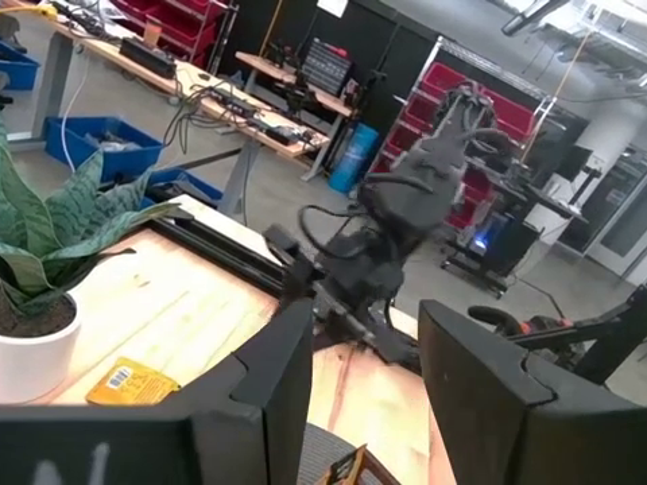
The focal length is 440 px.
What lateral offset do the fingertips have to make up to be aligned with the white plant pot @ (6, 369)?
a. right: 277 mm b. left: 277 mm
b. left: 277 mm
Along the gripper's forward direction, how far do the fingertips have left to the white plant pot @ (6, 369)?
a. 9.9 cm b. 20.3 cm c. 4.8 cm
b. 20.3 cm
